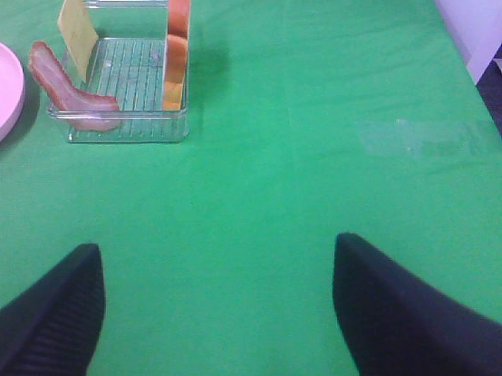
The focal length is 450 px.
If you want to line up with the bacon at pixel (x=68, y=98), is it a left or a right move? left
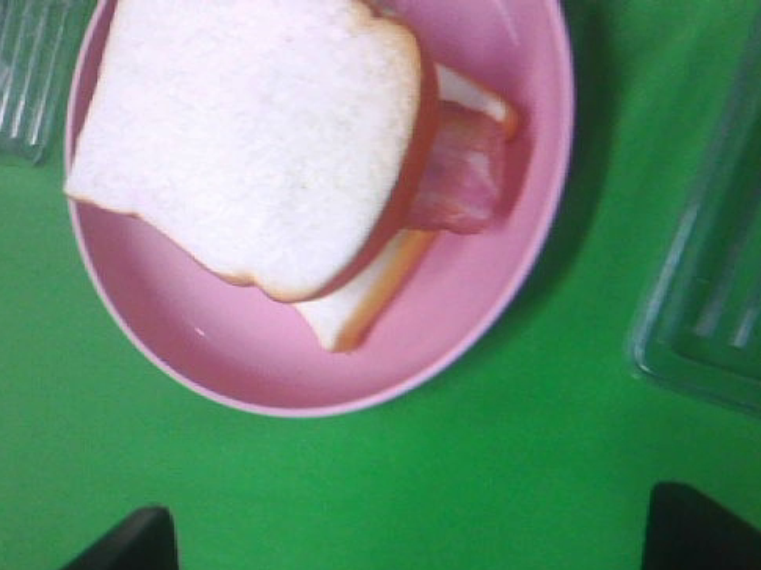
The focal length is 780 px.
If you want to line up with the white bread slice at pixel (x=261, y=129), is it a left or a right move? left
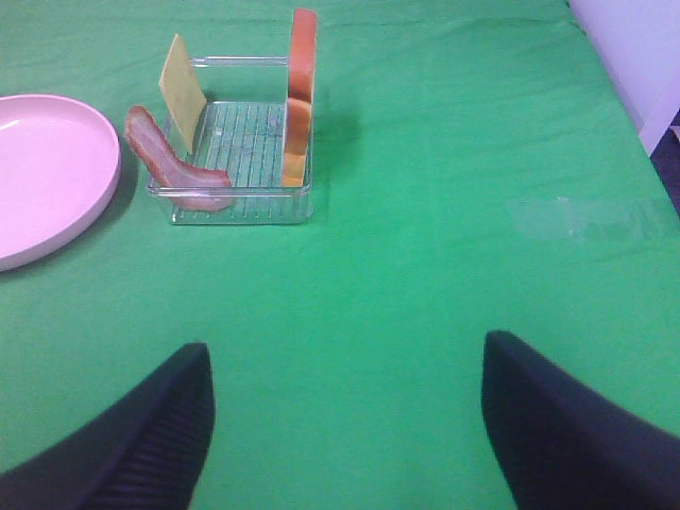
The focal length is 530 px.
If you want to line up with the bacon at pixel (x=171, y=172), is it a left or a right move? left
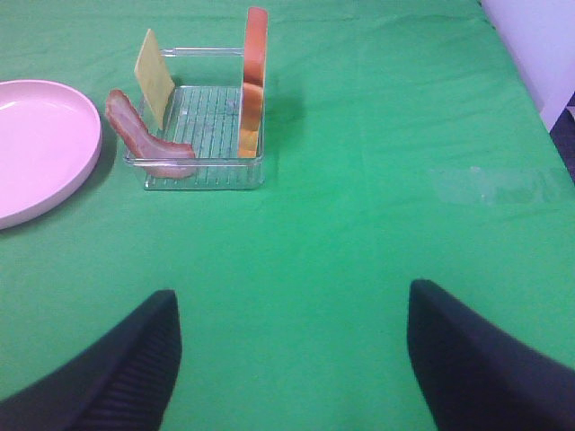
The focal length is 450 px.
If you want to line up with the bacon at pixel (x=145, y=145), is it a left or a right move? left
